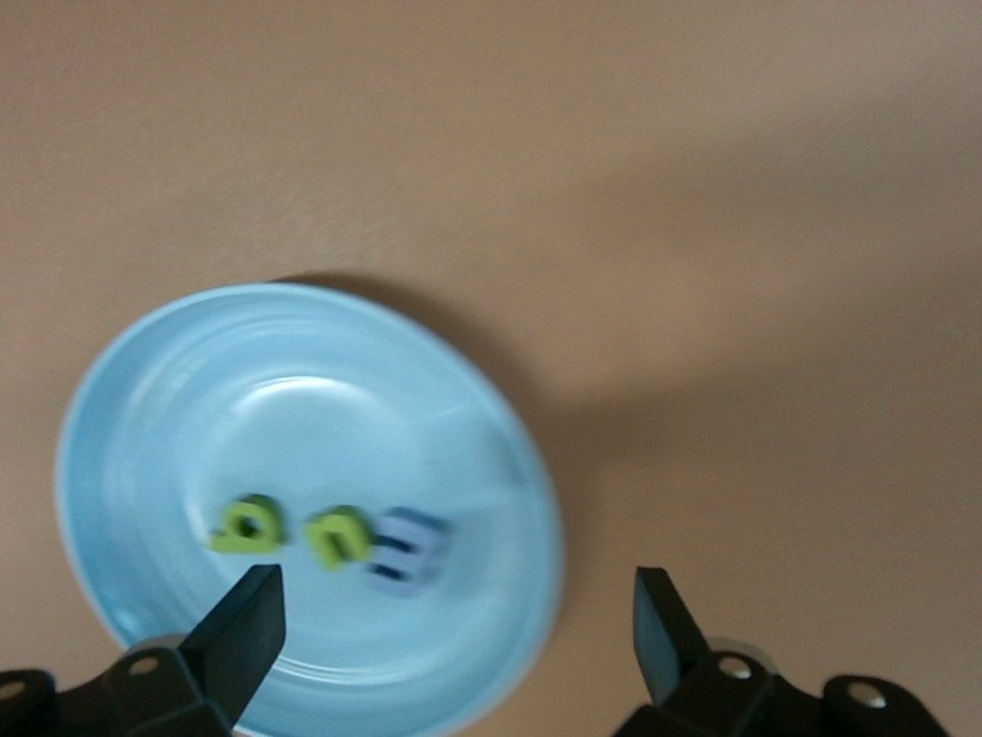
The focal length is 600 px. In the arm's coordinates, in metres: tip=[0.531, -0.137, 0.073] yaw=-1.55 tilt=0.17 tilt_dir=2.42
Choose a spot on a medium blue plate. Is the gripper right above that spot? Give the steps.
Medium blue plate: pixel (304, 398)
Spot straight below the gripper: (490, 496)
Gap right in the image ≈ -0.074 m
Gap up in the image ≈ 0.038 m
Image right, in the arm's axes = (cos(yaw), sin(yaw)) = (cos(-1.55), sin(-1.55)) = (0.021, -1.000)
Image up, in the arm's axes = (-sin(yaw), cos(yaw)) = (1.000, 0.021)
Move = gap right × image right + gap up × image up = -0.074 × (0.021, -1.000) + 0.038 × (1.000, 0.021) = (0.036, 0.075) m
Target = tip + move = (0.531, -0.137) + (0.036, 0.075) = (0.567, -0.062) m
Length of the move = √(0.036² + 0.075²) = 0.083 m
Lined up (within 0.02 m)? 0.083 ≥ 0.02, so no
